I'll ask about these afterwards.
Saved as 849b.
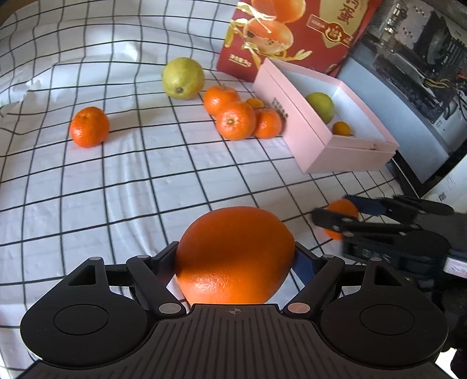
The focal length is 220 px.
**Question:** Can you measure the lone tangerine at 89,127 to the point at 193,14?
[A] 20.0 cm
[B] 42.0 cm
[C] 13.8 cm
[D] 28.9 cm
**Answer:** [D] 28.9 cm

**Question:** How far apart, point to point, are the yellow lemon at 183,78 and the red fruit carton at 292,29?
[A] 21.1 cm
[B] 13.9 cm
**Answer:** [A] 21.1 cm

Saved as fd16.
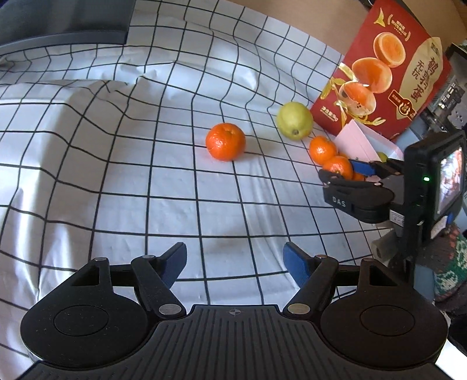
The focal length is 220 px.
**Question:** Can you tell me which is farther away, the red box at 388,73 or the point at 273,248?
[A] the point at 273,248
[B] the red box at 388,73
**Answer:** [B] the red box at 388,73

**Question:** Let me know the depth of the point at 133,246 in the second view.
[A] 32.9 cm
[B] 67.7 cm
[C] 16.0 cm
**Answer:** [C] 16.0 cm

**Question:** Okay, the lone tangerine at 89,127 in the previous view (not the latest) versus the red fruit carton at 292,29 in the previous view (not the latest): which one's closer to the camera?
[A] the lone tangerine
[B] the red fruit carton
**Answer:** [A] the lone tangerine

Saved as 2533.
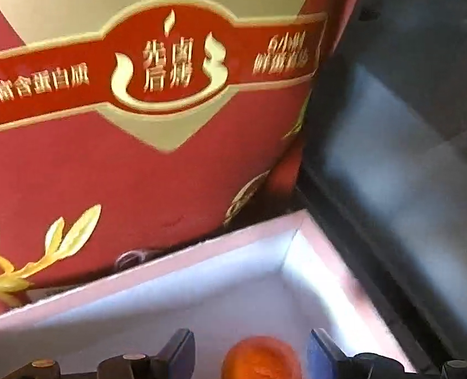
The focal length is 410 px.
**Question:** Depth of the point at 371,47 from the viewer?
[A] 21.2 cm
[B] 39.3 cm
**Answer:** [A] 21.2 cm

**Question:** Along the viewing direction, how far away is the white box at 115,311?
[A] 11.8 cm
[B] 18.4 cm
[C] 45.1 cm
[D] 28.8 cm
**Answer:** [B] 18.4 cm

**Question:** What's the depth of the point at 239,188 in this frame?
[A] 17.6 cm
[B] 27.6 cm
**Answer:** [A] 17.6 cm

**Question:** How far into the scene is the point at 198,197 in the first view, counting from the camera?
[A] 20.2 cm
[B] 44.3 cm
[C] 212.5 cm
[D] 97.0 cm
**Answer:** [A] 20.2 cm

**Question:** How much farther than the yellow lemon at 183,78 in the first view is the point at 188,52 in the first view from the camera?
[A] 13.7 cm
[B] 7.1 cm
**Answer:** [B] 7.1 cm

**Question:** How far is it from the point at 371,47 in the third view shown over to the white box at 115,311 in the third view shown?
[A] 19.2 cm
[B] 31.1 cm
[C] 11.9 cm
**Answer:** [A] 19.2 cm

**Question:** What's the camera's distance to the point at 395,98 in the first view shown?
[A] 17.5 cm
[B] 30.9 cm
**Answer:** [B] 30.9 cm

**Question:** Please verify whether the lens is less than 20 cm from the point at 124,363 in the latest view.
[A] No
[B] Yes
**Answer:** [B] Yes

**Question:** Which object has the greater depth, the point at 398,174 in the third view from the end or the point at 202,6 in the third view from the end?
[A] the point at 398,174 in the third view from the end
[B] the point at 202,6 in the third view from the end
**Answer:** [A] the point at 398,174 in the third view from the end

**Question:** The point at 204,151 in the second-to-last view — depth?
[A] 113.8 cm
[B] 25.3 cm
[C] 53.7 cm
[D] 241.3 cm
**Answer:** [B] 25.3 cm

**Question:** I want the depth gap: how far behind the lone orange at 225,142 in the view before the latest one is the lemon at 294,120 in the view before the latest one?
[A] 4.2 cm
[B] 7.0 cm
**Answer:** [B] 7.0 cm

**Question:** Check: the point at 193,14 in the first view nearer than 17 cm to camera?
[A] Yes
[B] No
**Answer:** [B] No

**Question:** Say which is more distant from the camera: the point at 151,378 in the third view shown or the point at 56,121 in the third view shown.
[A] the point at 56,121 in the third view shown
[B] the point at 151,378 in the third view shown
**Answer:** [A] the point at 56,121 in the third view shown

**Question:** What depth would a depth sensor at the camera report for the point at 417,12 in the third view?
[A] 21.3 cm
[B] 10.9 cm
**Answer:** [A] 21.3 cm

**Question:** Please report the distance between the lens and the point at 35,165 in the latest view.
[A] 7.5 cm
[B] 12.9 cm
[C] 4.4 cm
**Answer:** [B] 12.9 cm

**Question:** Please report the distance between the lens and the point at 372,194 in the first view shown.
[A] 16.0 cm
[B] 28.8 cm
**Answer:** [B] 28.8 cm

